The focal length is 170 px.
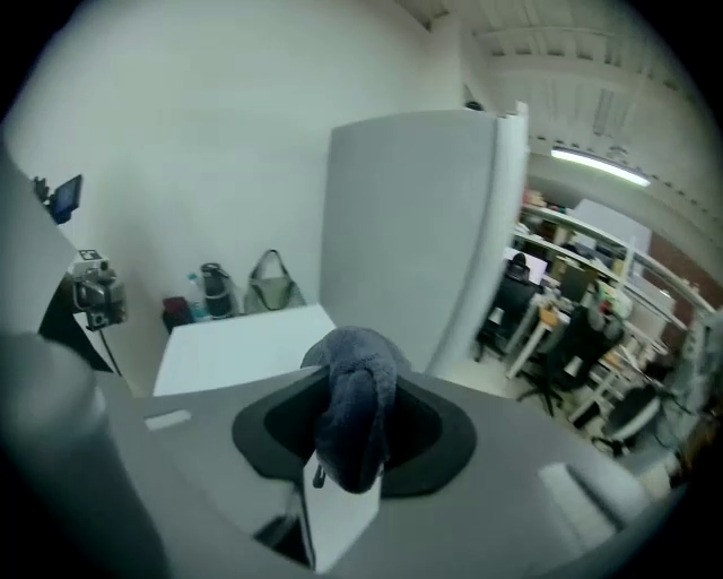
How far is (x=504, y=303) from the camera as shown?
1421 millimetres

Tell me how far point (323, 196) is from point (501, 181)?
62.9 cm

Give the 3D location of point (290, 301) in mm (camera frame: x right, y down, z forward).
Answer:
(-261, 56, 611)

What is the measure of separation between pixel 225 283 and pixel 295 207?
394 millimetres

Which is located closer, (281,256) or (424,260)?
(424,260)

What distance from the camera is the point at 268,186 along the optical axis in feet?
1.73

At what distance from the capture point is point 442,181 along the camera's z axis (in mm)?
318

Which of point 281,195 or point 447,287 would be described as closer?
point 447,287

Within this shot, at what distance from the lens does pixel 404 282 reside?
17.53 inches

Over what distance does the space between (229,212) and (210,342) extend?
0.49 m

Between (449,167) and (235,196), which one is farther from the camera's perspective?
(235,196)

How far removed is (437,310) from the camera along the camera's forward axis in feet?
1.31

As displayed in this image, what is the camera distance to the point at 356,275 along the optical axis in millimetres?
558

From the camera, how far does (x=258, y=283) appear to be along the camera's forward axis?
60.3 cm

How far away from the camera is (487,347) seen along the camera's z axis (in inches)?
66.93

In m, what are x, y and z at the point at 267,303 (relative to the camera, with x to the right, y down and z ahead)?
(-0.337, 0.062, 0.570)

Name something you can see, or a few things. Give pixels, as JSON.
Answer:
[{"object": "wad", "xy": [355, 398]}]

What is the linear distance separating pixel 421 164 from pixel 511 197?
0.679 ft
